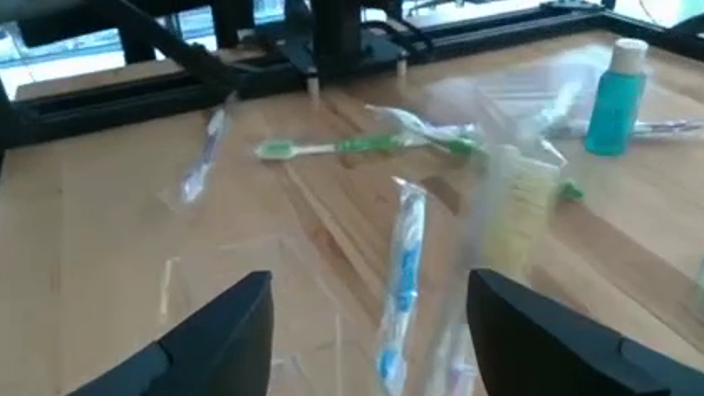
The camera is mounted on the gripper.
Q1. Compute the depth of pixel <144, 331> in camera coordinates.
(A) 30 centimeters
(B) 65 centimeters
(C) 14 centimeters
A1. (A)

Q2. how about the holder at <314, 356>, is it farther than 63 centimeters from the camera
(A) No
(B) Yes
A2. (A)

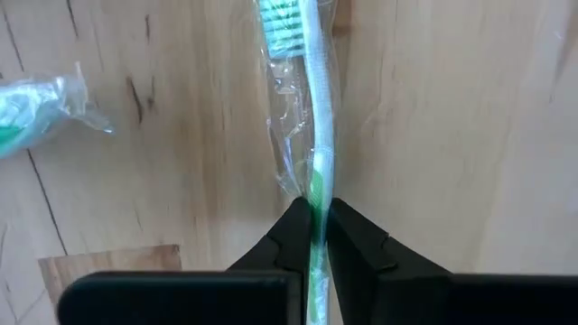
Q3. Compute the depth of pixel <442, 14> in camera coordinates.
(A) 7 centimeters
(B) 41 centimeters
(C) 12 centimeters
(D) 22 centimeters
A3. (A)

Q4. how about pixel <465, 94>, is it farther than 4 centimeters from the camera
(A) No
(B) Yes
A4. (B)

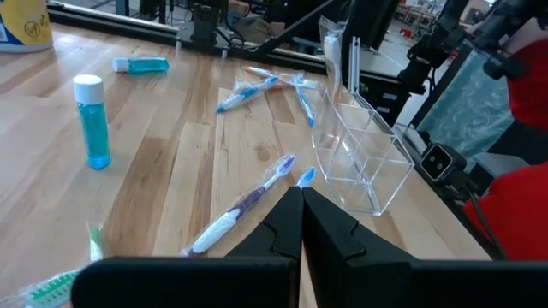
Q5. Compute the depth of the wrapped toothbrush at <244, 205> in camera coordinates.
(A) 30 centimeters
(B) 49 centimeters
A5. (A)

Q6. how about pixel <472, 130>, is it farther than 150 centimeters from the camera
(A) No
(B) Yes
A6. (B)

